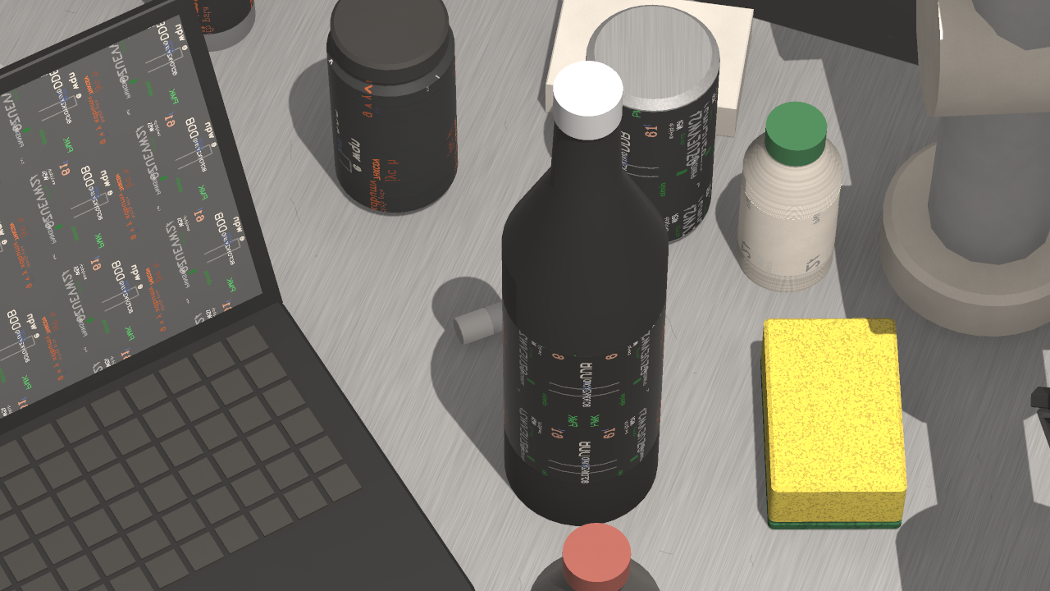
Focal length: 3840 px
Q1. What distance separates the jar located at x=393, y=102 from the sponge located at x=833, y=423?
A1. 0.27 m.

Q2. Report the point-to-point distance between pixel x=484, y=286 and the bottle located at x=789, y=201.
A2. 0.17 m.

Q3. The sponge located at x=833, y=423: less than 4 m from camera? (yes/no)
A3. Yes.

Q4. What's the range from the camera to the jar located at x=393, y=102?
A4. 1.90 m.

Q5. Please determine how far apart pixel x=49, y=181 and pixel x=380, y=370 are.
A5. 0.20 m.

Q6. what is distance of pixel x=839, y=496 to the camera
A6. 1.85 m.

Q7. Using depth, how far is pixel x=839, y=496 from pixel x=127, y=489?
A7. 0.35 m.

